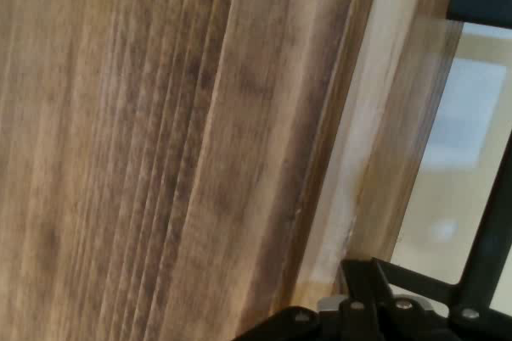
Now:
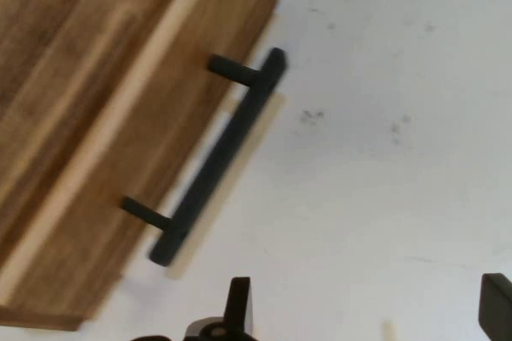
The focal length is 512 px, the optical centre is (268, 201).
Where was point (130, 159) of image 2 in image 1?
[371, 215]
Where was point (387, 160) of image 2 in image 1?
out of view
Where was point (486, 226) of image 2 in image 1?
out of view
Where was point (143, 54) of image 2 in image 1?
[369, 53]
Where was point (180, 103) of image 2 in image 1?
[418, 94]
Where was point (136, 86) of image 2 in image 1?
[369, 113]
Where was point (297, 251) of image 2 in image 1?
out of view
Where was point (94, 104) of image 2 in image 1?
[315, 170]
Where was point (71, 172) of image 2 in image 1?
[306, 278]
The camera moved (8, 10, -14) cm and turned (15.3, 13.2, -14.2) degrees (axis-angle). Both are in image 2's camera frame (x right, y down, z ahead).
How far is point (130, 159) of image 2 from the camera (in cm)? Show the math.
Match in image 1: (371, 215)
Lens distortion: small
Corrected for the turn = (371, 215) rotated by (-15.3, -13.2, 14.2) degrees = (230, 365)
Parallax in y = 365 - 159 = 206 px
Pixels from centre = 365 - 201 = 164 px
Depth = (focal length · move down - pixels from centre · move ahead) / parallax = (512 · 10 - 164 · (-14)) / 206 = (5120 - (-2296)) / 206 = 7416 / 206 = 36.0 cm
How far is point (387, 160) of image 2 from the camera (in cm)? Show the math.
Match in image 1: out of view, so can't triangulate
Depth ≈ 40.8 cm
